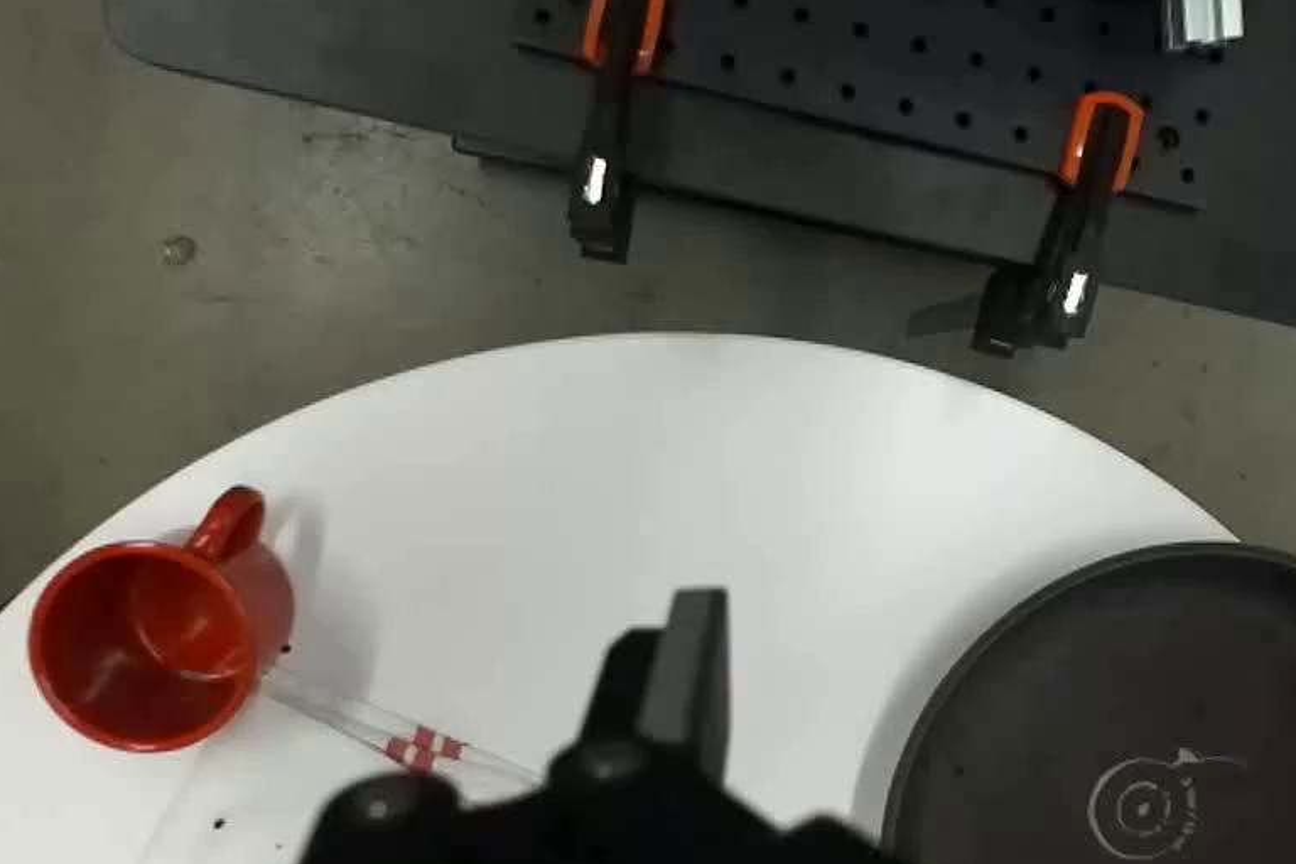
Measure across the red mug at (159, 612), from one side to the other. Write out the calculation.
Real size: about 8.7 cm
Opposite edges: (129, 543), (212, 731)
Apparent size = sqrt((212 - 129)^2 + (731 - 543)^2) = 206 px
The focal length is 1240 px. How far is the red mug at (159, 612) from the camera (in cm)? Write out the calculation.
Distance from the camera = focal length * real size / apparent size = 1240 * 8.7 / 206 = 52.4 cm
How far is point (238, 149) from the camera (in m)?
1.249
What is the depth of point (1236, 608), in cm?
63.0
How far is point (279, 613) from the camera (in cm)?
54.5
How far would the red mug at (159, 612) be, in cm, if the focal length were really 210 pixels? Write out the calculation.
Distance from the camera = focal length * real size / apparent size = 210 * 8.7 / 206 = 8.9 cm
